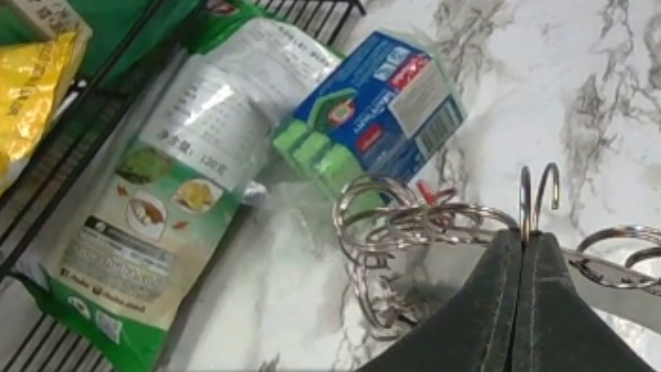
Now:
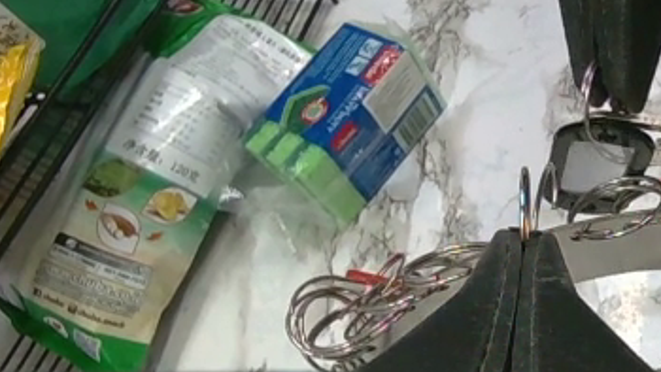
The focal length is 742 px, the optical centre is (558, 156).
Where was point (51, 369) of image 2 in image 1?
[69, 351]
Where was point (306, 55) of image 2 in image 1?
[335, 60]
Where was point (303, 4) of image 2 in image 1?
[332, 14]
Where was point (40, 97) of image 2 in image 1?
[82, 85]
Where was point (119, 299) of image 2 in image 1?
[142, 283]
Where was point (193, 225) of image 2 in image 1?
[217, 217]
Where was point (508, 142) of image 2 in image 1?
[526, 154]
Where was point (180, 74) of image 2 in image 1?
[214, 71]
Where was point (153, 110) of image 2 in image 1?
[187, 103]
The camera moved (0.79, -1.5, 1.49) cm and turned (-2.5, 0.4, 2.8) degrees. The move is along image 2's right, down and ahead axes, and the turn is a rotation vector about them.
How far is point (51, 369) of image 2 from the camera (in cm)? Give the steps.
In image 1: (69, 351)
Lens distortion: too large to triangulate
Estimated depth: about 49.8 cm
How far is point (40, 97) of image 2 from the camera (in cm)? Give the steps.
In image 1: (82, 85)
Lens distortion: too large to triangulate
Estimated depth: about 41.7 cm
